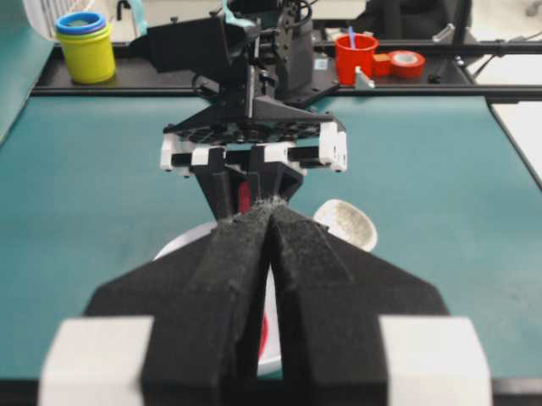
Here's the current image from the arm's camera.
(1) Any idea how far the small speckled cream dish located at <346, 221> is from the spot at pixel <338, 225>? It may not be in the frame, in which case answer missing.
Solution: 0.4in
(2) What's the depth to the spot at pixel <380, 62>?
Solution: 33.9in
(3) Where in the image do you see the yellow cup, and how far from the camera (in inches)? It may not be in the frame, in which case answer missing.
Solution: <84, 47>, 31.7in
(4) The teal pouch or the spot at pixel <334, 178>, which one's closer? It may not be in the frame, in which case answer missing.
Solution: missing
